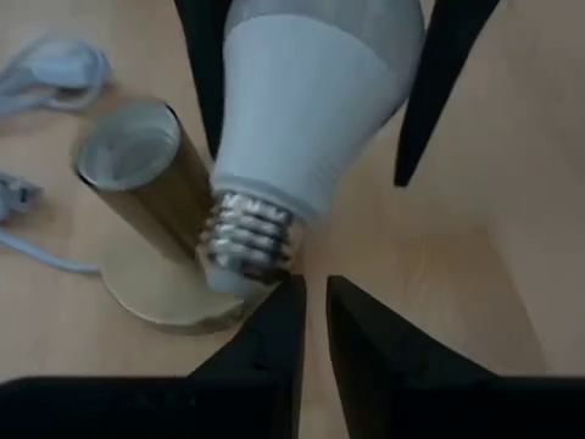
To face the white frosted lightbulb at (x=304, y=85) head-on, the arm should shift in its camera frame up.
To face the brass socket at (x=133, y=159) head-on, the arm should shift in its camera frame up.
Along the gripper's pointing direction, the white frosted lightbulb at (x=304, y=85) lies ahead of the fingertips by 0.5 centimeters.
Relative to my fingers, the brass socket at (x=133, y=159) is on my left.
